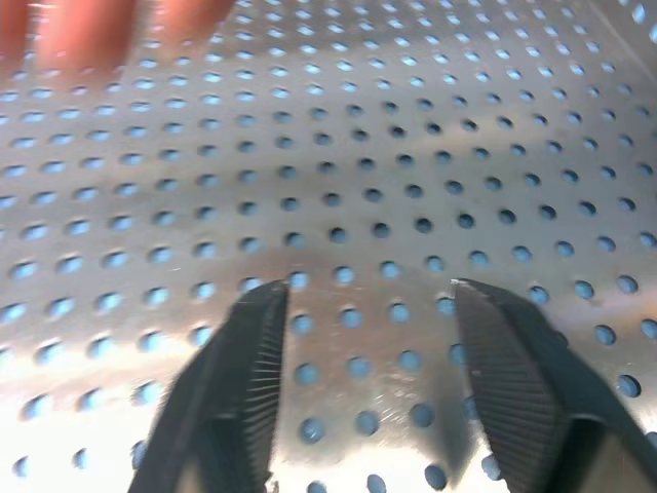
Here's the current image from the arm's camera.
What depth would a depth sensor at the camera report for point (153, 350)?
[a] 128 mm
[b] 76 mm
a
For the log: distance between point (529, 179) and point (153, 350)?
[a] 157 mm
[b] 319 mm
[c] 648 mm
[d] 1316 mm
a
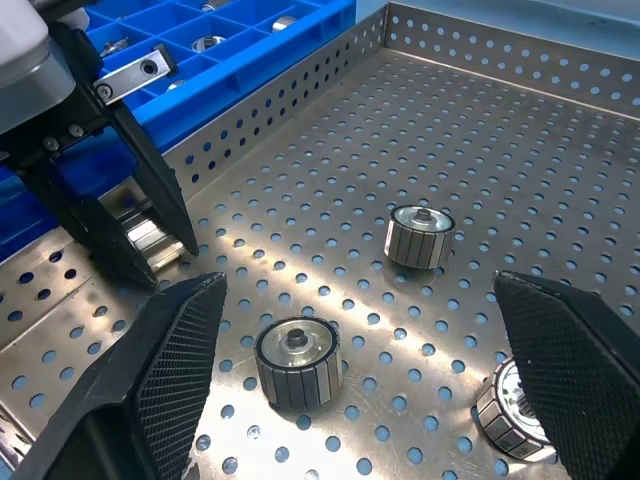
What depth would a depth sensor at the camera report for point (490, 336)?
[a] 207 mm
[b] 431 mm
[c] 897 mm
a
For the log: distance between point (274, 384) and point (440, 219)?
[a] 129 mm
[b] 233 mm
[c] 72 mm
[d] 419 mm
a
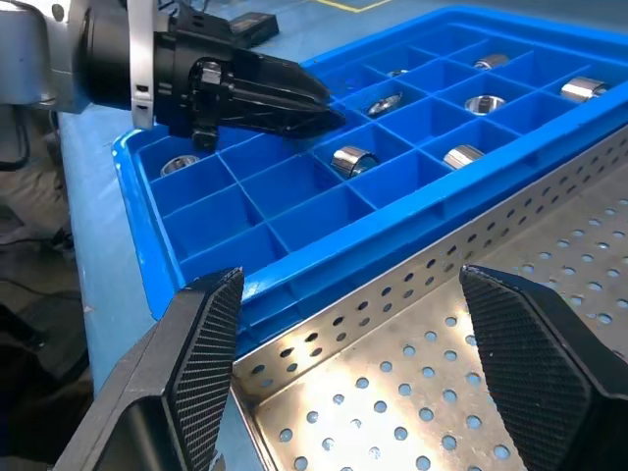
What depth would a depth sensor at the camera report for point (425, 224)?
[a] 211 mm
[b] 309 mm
a
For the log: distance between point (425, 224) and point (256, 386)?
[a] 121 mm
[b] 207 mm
a
